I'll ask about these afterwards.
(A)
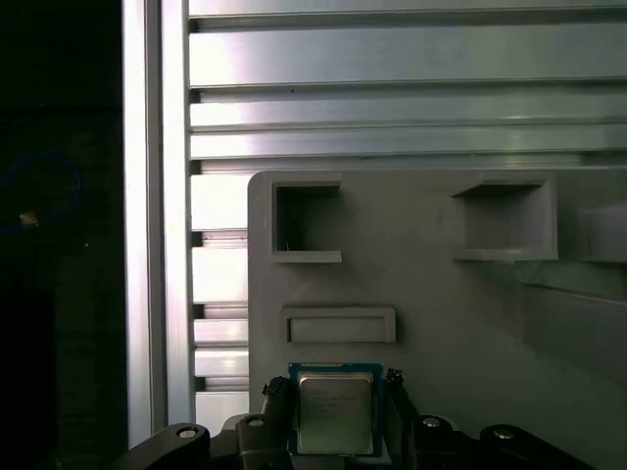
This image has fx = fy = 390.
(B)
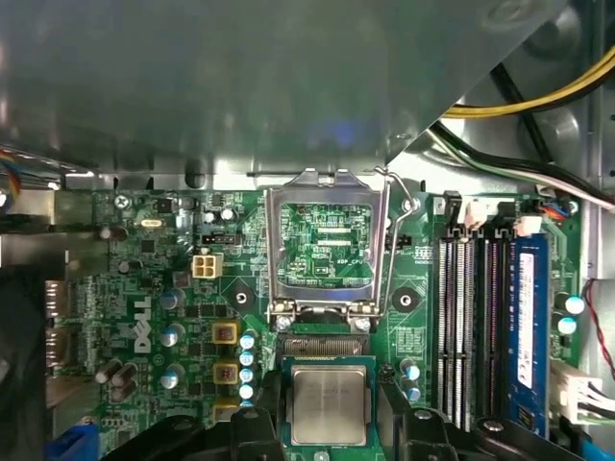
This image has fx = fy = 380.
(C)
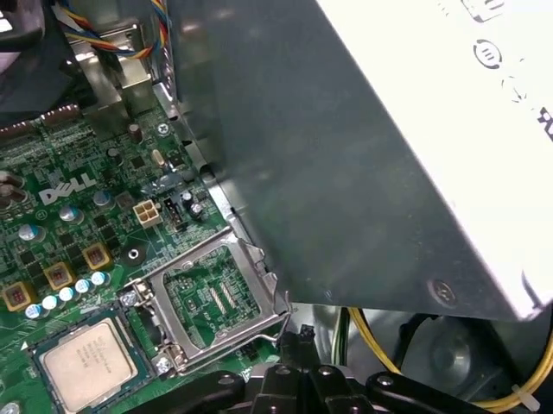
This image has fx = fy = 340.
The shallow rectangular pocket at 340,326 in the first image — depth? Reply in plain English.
That's 19.6 centimetres.
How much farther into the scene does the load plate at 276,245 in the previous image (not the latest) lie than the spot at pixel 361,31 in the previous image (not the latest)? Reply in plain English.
Estimated 11.6 centimetres.
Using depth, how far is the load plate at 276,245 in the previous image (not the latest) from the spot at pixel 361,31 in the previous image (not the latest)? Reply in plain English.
Straight line: 12.2 centimetres.
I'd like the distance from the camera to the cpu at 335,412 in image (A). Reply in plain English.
The depth is 15.0 centimetres.
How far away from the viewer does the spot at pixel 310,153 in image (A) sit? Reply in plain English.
Looks like 21.6 centimetres.
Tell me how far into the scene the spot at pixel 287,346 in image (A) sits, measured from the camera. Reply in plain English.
Around 20.6 centimetres.
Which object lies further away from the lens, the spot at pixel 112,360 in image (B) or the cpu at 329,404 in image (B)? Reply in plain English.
It's the spot at pixel 112,360 in image (B).
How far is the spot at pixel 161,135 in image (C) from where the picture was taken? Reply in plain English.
I'd estimate 19.1 centimetres.
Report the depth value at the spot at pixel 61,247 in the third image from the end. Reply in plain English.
The depth is 107.3 centimetres.
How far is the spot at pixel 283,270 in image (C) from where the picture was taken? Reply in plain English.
Approximately 16.5 centimetres.
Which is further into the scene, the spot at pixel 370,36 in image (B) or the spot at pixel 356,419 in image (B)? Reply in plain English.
Probably the spot at pixel 356,419 in image (B).
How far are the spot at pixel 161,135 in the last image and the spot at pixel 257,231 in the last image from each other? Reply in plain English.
About 7.8 centimetres.
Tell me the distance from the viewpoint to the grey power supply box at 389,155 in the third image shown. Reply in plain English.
6.1 centimetres from the camera.
